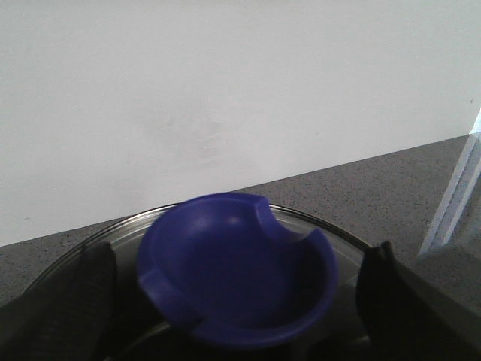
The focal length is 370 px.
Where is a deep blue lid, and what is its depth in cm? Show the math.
Position in the image: (239, 281)
Endpoints: (152, 225), (322, 316)
Apparent size = √((322 - 152)² + (316 - 225)²) = 193 px
Physical size ≈ 5.8 cm
Distance = focal length · physical size / apparent size = 370 · 5.8 / 193 = 11.1 cm
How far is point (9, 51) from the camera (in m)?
0.29
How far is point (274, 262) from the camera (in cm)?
12.0
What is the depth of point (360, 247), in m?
0.18
